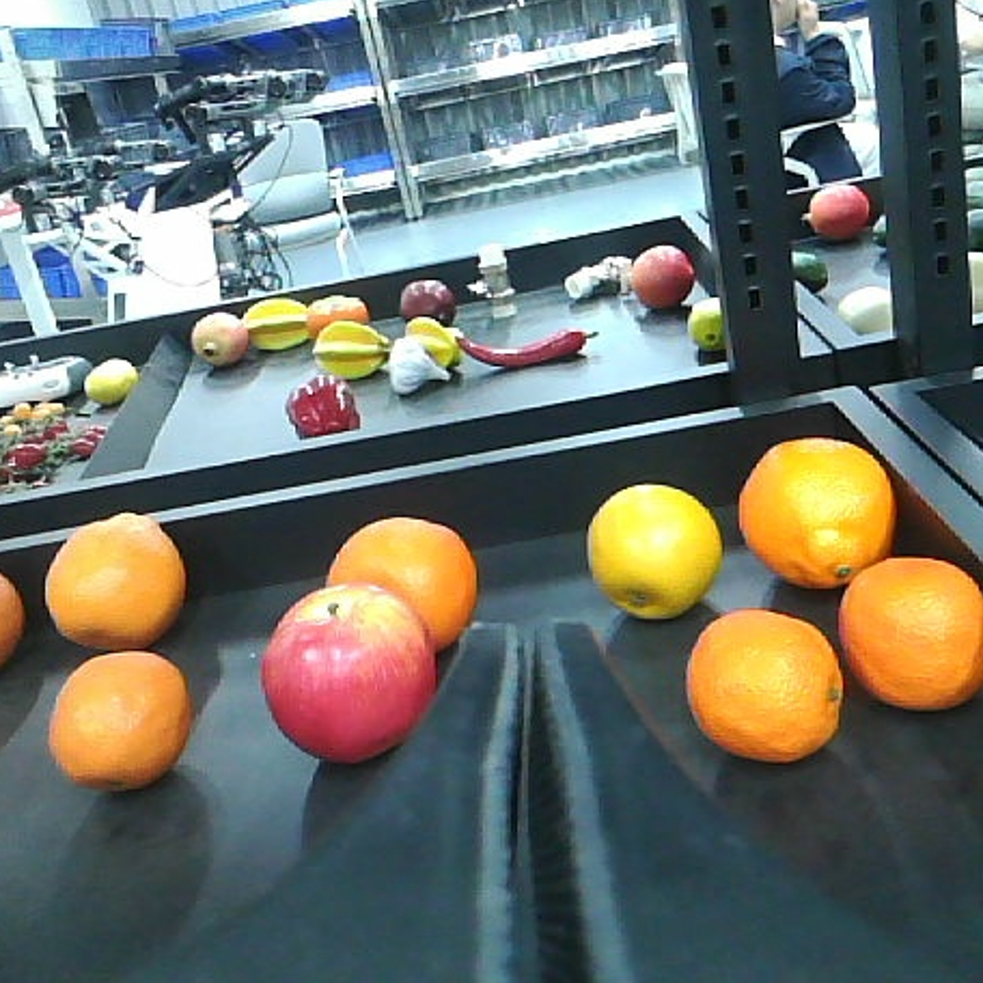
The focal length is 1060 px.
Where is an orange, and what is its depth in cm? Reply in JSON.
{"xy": [915, 615], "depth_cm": 52.2}
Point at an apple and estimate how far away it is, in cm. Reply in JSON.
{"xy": [348, 669], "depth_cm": 56.2}
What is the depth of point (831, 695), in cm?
51.2
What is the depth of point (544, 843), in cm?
10.1
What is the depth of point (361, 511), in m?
0.815
